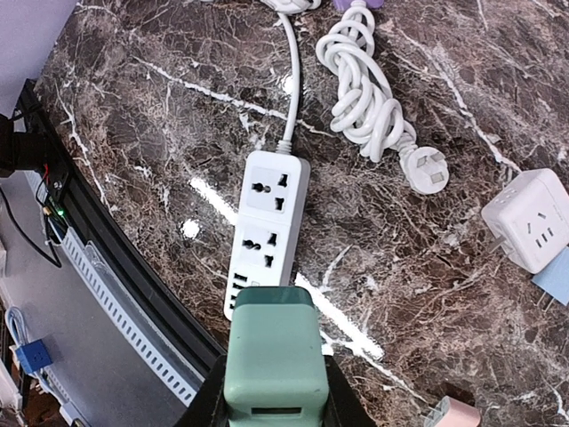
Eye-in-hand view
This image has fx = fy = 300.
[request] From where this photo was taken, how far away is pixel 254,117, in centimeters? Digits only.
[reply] 28.3
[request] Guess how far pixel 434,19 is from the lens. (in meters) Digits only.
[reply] 0.215
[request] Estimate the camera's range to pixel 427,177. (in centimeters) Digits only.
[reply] 20.0
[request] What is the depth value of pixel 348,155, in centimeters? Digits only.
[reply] 25.6
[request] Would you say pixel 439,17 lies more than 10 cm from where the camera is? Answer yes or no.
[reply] Yes.
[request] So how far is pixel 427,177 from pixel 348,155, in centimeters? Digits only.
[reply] 7.7
